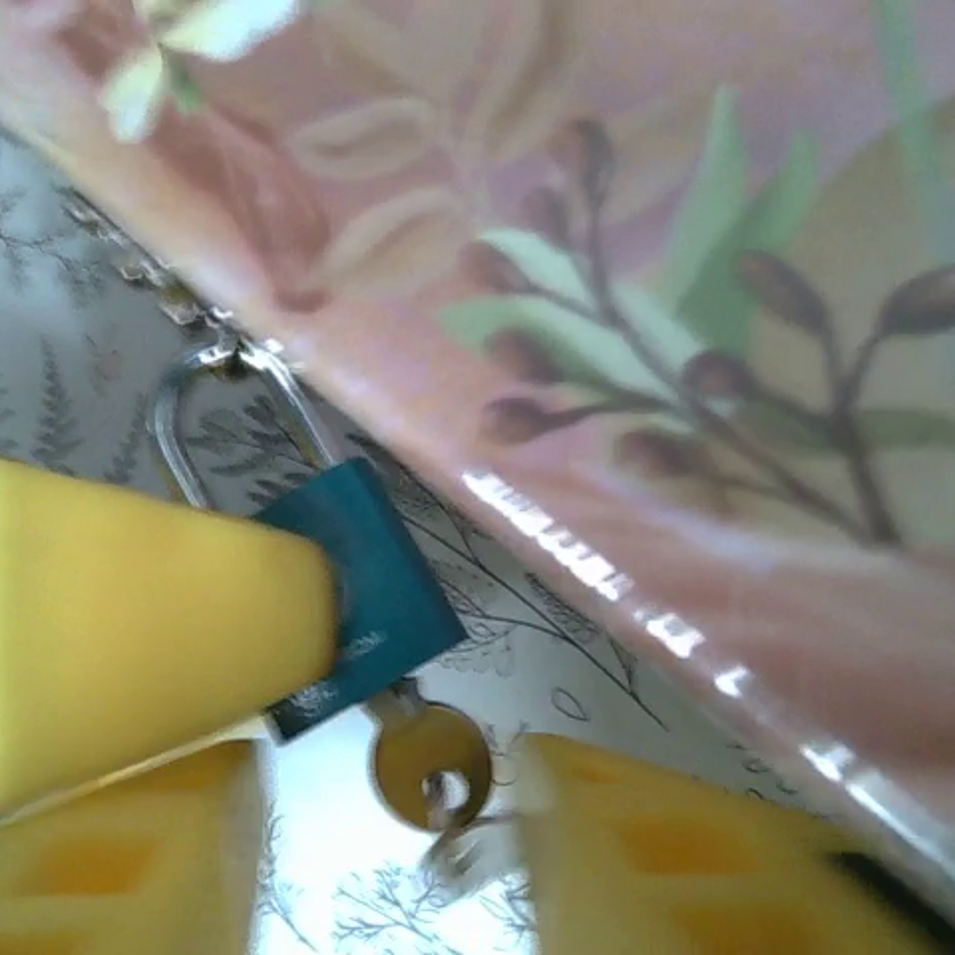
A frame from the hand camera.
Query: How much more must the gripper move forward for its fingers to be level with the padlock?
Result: 0.6 cm
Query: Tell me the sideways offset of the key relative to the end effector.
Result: right by 0.5 cm
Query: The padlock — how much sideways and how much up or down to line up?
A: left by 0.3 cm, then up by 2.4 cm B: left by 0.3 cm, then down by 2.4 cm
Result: A
